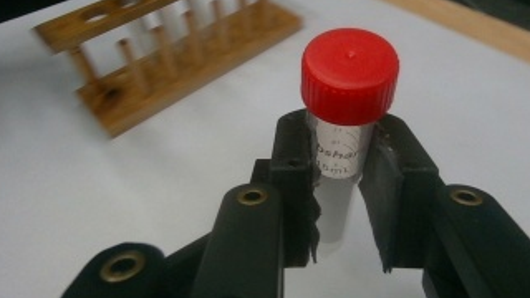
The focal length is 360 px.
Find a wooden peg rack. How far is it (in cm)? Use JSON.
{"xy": [126, 95], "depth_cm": 33.1}
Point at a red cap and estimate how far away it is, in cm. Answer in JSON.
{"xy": [350, 58], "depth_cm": 7.1}
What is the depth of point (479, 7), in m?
1.631
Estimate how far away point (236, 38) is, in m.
0.387
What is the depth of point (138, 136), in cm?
31.7
